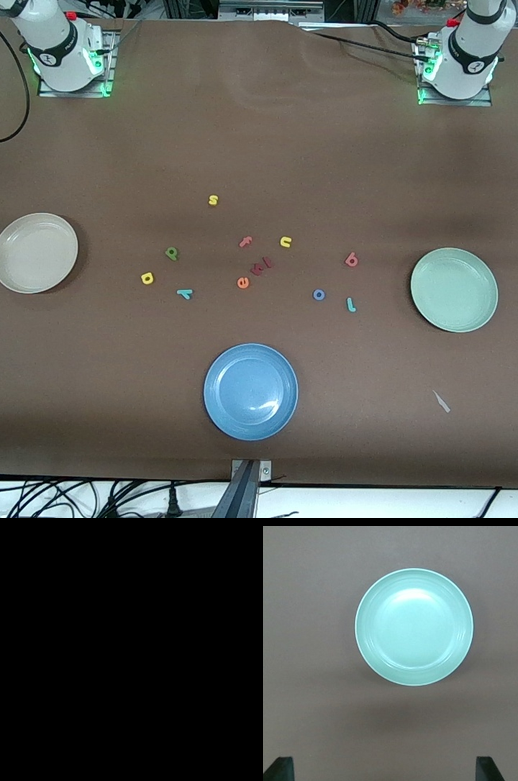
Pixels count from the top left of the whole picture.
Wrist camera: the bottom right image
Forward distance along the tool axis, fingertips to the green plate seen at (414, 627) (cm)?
37.8 centimeters.
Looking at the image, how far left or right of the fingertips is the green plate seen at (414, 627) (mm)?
25 millimeters to the right.
